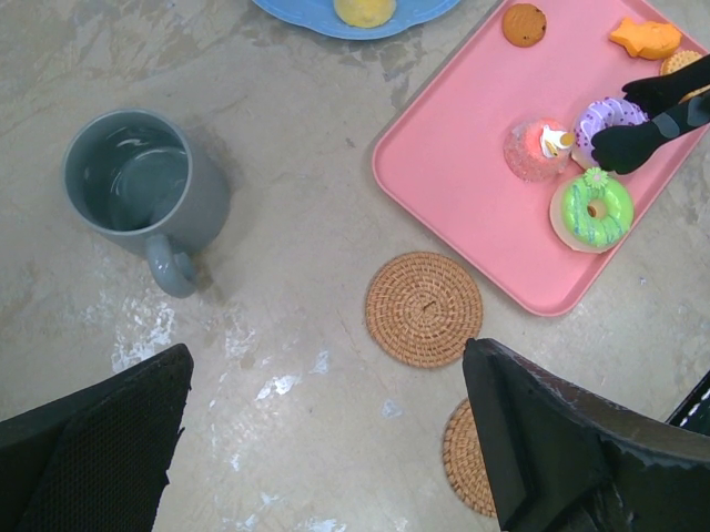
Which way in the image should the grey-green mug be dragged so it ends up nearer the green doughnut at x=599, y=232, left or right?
right

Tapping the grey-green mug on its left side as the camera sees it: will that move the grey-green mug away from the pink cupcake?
no

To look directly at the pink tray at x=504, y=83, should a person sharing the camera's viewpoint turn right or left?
right

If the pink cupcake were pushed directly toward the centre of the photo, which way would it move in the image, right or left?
left

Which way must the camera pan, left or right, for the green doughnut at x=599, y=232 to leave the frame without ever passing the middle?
left

